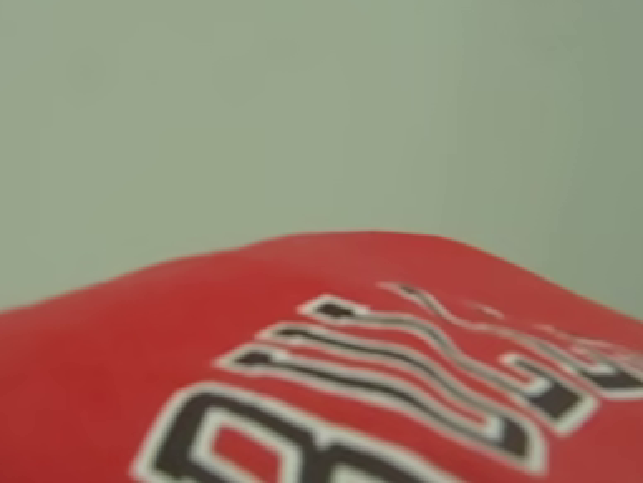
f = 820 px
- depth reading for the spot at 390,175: 51.8 cm.
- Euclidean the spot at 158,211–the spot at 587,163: 29.3 cm.
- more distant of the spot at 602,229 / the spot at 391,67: The spot at 602,229.
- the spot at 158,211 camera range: 46.9 cm.
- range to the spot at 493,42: 53.1 cm.
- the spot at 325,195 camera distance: 50.5 cm.
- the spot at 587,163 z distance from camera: 57.3 cm.
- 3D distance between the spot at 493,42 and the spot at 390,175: 10.3 cm.
